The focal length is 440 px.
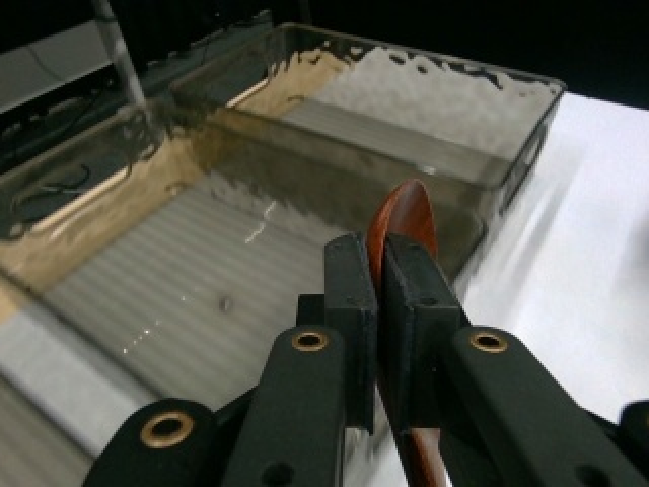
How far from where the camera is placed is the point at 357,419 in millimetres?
81

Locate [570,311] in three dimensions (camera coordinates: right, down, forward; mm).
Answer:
(153, 42, 268)

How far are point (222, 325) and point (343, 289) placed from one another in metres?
0.20

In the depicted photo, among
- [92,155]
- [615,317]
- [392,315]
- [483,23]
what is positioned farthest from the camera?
[483,23]

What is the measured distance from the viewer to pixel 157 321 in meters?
0.28

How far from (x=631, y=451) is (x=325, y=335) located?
0.04m

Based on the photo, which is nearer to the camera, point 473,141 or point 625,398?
point 625,398

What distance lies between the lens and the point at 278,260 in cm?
30.7

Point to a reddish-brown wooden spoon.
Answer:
(400, 218)

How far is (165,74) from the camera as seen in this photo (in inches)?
78.79

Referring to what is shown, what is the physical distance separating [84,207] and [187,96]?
11.1cm

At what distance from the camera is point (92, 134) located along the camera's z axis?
0.989ft

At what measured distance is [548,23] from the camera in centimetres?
57.6

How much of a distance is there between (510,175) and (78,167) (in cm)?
27.7

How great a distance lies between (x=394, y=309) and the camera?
8.6 centimetres

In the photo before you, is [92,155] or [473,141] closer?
[92,155]

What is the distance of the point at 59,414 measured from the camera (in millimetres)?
238

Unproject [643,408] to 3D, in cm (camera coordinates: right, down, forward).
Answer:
(4.3, 2.2, 5.8)
